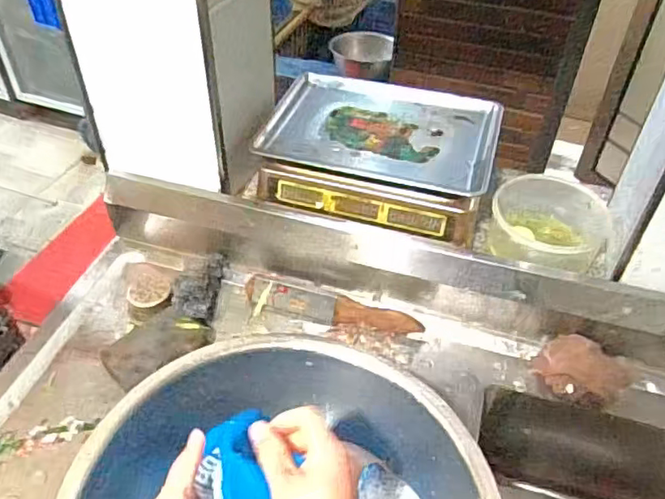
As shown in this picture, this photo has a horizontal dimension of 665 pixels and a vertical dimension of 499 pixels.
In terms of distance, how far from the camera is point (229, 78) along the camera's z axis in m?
0.794

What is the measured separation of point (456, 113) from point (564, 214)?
225 millimetres

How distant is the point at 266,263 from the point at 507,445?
474 mm

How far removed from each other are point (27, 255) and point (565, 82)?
2.024m

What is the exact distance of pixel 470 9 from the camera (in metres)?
1.621

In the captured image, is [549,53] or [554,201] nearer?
[554,201]

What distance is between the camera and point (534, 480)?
0.934 metres

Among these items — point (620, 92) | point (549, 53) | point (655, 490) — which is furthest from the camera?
point (620, 92)

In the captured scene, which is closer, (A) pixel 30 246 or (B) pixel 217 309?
(B) pixel 217 309

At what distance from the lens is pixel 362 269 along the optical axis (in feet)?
3.000

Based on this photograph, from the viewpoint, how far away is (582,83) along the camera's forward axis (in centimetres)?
214.1

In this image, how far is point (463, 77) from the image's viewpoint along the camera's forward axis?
1735mm

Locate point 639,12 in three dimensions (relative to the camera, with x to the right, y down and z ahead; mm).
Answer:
(956, -738, 1787)

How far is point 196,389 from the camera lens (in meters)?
0.608

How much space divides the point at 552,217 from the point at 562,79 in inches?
34.06

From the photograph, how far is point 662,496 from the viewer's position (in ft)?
2.786

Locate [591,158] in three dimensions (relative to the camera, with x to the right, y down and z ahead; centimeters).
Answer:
(97.2, -34.1, 215.4)

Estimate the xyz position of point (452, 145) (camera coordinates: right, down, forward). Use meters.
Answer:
(0.176, -0.151, 0.839)

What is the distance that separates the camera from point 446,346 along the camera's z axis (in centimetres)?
84.8

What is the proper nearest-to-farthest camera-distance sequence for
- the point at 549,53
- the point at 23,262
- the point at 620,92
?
1. the point at 549,53
2. the point at 620,92
3. the point at 23,262

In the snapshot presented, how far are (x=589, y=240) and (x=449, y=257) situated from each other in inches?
8.63

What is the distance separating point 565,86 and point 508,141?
23.3 centimetres

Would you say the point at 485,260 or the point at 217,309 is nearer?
the point at 485,260
